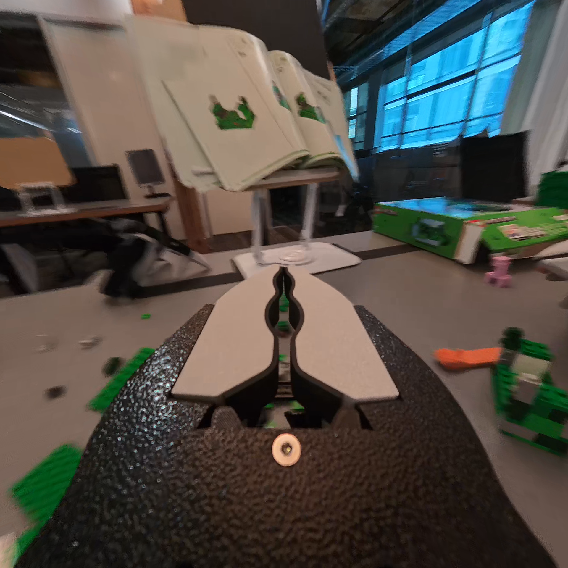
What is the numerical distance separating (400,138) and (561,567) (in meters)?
6.083

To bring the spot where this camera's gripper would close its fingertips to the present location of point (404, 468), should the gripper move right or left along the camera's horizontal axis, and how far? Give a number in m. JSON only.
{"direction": "right", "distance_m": 0.023}

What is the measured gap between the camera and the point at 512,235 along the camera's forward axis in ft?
1.309

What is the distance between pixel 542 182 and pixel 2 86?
474.2 cm

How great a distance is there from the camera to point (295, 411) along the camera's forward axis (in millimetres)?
189

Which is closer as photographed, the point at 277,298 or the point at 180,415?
the point at 180,415

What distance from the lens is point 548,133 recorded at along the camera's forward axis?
3.086m

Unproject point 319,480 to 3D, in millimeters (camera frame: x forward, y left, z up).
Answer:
(45, -7, -37)

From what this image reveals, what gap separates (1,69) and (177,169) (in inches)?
171.83

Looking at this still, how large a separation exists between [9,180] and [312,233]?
9.568 feet

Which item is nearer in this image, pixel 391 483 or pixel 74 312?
pixel 391 483

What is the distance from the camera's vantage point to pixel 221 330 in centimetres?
8.4

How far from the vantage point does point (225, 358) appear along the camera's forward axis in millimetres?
74

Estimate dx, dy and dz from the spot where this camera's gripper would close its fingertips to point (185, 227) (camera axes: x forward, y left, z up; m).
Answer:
(2.199, 0.967, 0.545)

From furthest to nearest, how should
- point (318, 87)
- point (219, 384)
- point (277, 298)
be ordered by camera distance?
point (318, 87)
point (277, 298)
point (219, 384)

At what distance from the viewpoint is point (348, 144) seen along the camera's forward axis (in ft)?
1.627

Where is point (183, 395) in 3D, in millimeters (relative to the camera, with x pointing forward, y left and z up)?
(63, 27, -30)

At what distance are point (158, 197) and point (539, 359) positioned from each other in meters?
2.316

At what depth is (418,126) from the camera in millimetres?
4578

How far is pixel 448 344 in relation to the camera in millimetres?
250

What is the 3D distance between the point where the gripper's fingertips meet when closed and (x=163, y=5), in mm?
379

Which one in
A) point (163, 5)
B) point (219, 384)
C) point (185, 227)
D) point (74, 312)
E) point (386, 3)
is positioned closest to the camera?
point (219, 384)

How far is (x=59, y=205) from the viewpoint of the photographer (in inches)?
53.84

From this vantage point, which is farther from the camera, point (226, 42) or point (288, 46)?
point (288, 46)

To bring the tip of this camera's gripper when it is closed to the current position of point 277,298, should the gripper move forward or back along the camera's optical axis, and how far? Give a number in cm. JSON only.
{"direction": "back", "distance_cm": 4.3}

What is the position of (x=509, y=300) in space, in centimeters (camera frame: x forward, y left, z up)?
(32.0, -30.3, -2.2)

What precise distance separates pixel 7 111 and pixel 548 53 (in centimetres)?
638.2
